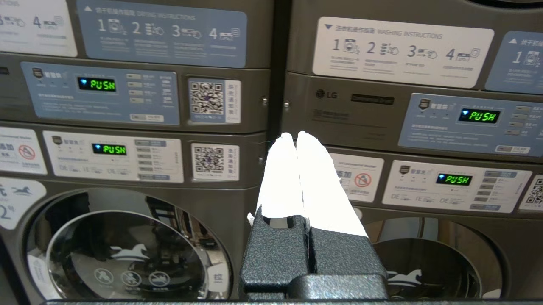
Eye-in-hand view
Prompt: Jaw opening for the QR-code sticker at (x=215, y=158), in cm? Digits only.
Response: 9.8

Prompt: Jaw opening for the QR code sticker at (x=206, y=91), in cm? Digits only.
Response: 6.3

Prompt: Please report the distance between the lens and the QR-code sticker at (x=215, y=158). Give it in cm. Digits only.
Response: 59.6

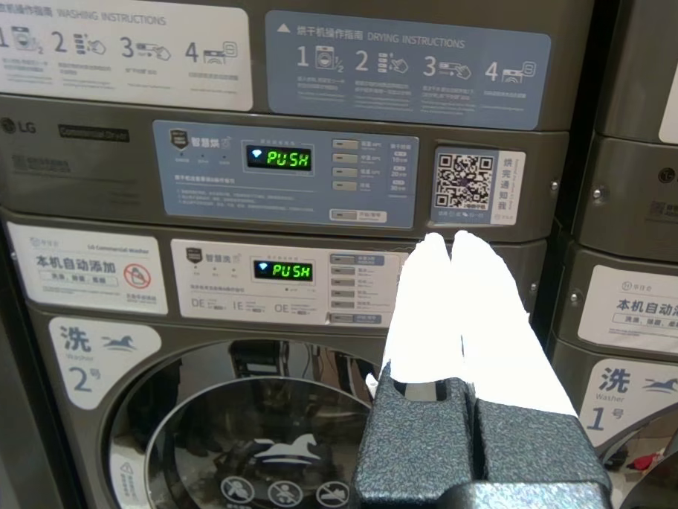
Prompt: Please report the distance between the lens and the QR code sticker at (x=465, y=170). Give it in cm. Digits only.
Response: 54.2

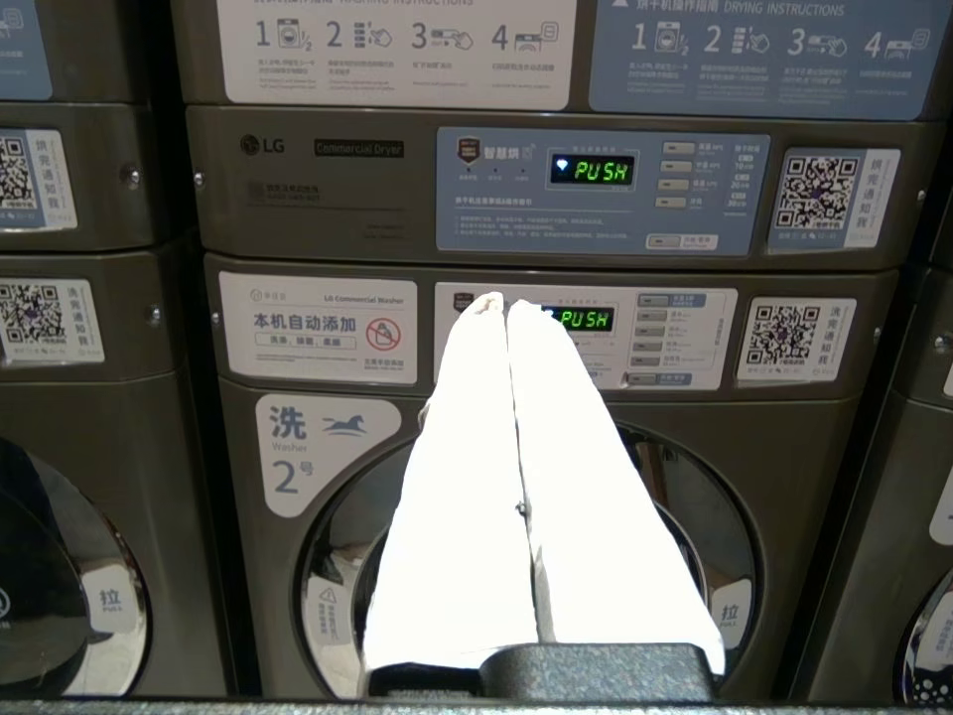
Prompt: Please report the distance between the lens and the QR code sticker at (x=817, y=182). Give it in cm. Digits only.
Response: 57.0

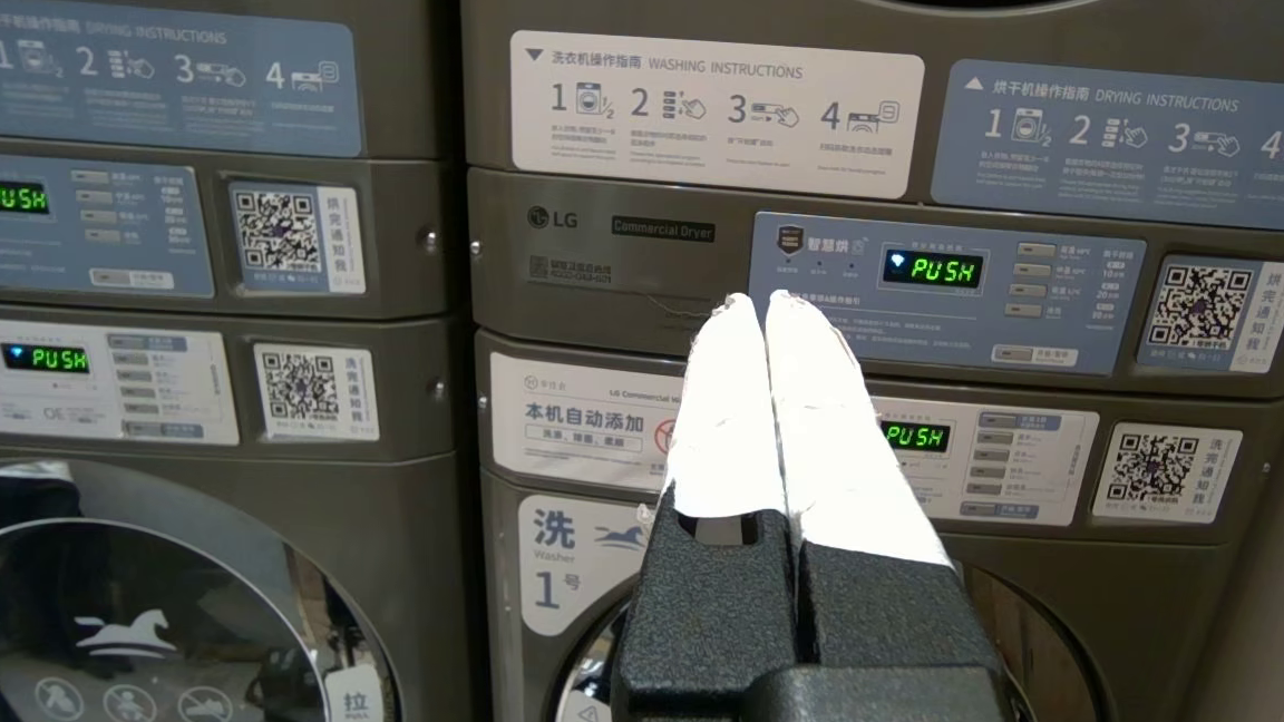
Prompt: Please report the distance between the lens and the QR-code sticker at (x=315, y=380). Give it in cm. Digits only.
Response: 62.0

